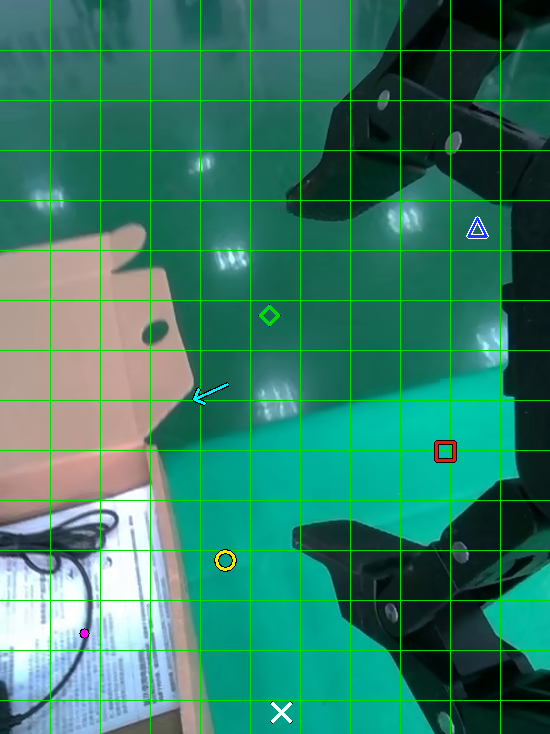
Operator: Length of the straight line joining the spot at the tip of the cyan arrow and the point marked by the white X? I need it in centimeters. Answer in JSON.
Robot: {"value_cm": 23.8}
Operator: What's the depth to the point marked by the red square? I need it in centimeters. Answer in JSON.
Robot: {"value_cm": 37.3}
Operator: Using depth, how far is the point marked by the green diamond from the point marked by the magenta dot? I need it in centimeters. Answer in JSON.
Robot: {"value_cm": 30.6}
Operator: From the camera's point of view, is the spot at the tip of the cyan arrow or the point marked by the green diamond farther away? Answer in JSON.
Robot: {"value": "point marked by the green diamond"}
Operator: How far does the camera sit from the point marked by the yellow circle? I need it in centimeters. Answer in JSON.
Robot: {"value_cm": 32.8}
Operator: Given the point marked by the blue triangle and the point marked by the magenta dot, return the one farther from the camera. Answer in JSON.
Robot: {"value": "point marked by the blue triangle"}
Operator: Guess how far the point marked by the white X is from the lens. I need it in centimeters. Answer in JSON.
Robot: {"value_cm": 26.6}
